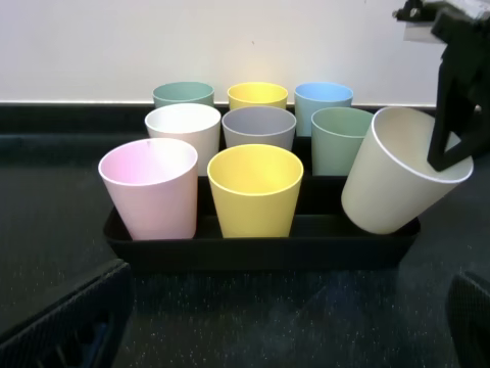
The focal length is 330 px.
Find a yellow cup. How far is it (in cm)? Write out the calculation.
Pixel: (253, 170)
Edge pixels: (254, 144), (256, 236)
Size in pixels = √((256 - 254)² + (236 - 144)²) = 92 px
Physical size ≈ 7.9 cm
Distance = focal length · physical size / size in pixels = 330 · 7.9 / 92 = 28.3 cm
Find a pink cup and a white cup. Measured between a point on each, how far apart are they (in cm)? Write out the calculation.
Pink cup: at (147, 169), depth ≈ 29.5 cm
White cup: at (394, 187), depth ≈ 23.4 cm
Offset across the image ≈ 19.9 cm
Depth offset = 29.5 - 23.4 = 6.1 cm
Total distance = √(offset across the image² + depth offset²) = √(19.9² + 6.1²) = 20.8 cm
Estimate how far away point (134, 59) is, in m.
0.433
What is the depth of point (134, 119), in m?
0.471
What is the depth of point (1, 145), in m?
0.457
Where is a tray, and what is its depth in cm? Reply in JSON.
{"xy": [328, 244], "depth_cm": 26.4}
